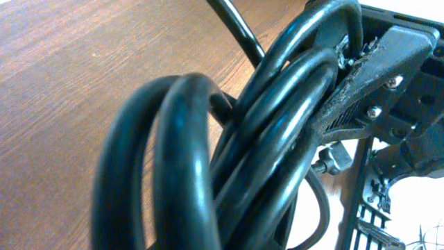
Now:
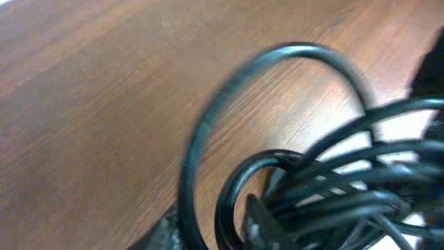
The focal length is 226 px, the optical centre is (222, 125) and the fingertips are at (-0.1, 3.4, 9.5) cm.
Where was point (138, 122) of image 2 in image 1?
[69, 150]
